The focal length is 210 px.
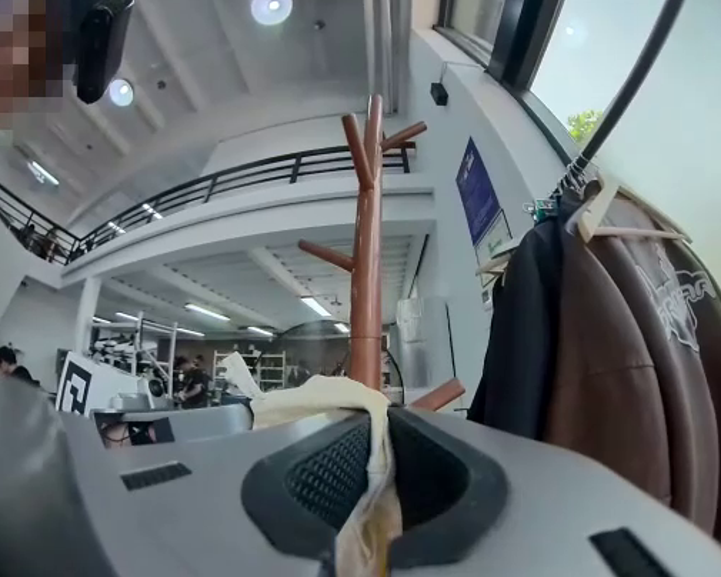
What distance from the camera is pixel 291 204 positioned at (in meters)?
1.96

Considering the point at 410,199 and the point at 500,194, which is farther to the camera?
the point at 410,199

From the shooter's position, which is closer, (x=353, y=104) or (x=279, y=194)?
(x=279, y=194)

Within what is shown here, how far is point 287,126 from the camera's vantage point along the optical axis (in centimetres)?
307.4

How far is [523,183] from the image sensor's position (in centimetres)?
53.2

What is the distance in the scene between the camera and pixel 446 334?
4.835 ft

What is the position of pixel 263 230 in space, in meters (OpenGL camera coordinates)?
(-0.909, 0.539, -1.930)

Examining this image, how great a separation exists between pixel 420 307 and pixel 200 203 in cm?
315.7

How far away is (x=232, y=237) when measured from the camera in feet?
6.47

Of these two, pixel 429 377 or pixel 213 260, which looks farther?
pixel 213 260

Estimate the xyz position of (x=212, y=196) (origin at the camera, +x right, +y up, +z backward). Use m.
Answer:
(-2.039, 1.256, -2.580)

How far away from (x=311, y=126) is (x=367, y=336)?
3.86m

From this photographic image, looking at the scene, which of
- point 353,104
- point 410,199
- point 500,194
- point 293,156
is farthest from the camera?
point 353,104

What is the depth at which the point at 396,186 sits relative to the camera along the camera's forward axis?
1782mm

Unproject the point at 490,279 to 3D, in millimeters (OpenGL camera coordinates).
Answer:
(537, 43, -800)

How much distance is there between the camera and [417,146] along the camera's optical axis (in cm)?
217.5

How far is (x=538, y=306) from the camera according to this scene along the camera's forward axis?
18.5 cm

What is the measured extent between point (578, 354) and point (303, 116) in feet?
14.15

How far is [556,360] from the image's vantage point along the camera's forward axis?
0.15m

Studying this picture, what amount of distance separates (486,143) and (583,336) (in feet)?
3.02

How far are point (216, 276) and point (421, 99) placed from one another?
381.8 cm

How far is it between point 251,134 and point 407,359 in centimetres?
423.4

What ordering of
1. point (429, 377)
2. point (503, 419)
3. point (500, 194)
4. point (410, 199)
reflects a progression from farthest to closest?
point (410, 199) → point (429, 377) → point (500, 194) → point (503, 419)
